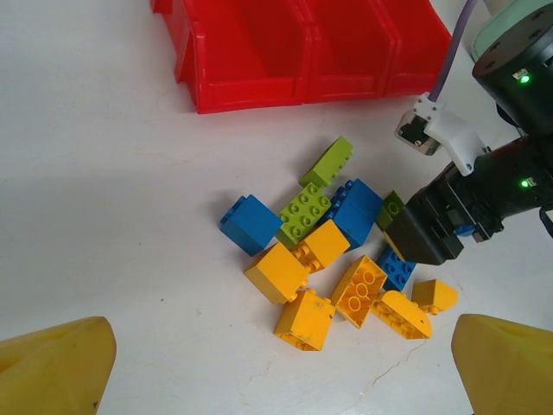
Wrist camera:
Sweeping your eyes across this photo in one direction, from which side, left or right, should you start so that the yellow brick seen at x=277, y=274 is seen before the lime green brick seen at x=392, y=207?
left
Sweeping your eyes right to left across the picture, which one do you see second, the lime green brick seen at x=392, y=207 or the yellow brick seen at x=277, y=274?
the yellow brick
To drag a selection box from the center of the yellow brick seen at x=277, y=274 to the center of the lime green brick seen at x=392, y=207 in top-origin pixel coordinates, would the y displacement be positive or negative?
negative
